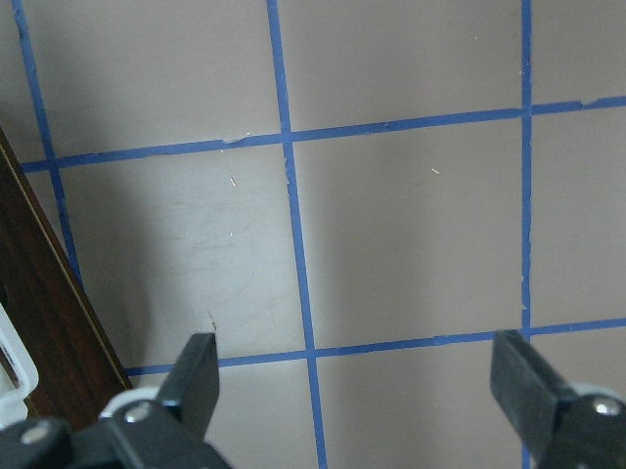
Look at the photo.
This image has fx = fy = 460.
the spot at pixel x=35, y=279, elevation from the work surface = 6.0 cm
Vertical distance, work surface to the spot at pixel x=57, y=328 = 6.6 cm
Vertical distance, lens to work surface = 46.3 cm
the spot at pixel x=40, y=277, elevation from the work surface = 5.2 cm
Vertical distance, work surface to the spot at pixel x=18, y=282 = 8.1 cm
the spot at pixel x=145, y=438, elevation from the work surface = 38.4 cm
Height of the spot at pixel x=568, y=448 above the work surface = 38.6 cm
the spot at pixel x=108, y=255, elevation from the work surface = 0.0 cm
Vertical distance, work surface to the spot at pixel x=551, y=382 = 36.6 cm
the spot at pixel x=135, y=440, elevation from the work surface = 38.5 cm
